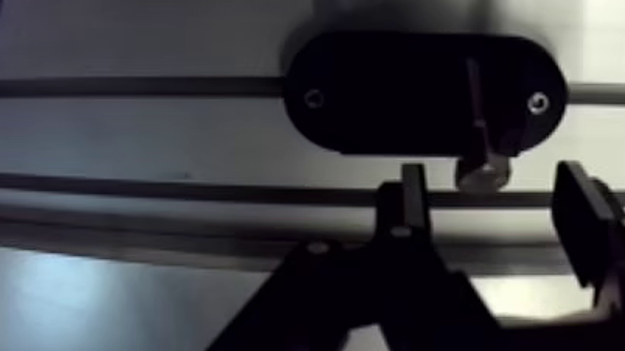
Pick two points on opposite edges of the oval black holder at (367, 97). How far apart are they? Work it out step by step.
Real size: about 10.4 cm
Edge pixels: (283, 96), (564, 106)
Size in the image = sqrt((564 - 283)^2 + (106 - 96)^2) = 281 px
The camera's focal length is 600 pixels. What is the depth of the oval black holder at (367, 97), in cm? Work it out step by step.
Depth = focal length * real size / size in the image = 600 * 10.4 / 281 = 22.2 cm
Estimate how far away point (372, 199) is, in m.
0.25
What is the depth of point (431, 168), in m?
0.24
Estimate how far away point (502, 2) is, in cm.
20.7
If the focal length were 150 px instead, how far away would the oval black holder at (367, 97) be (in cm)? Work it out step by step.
Depth = focal length * real size / size in the image = 150 * 10.4 / 281 = 5.6 cm
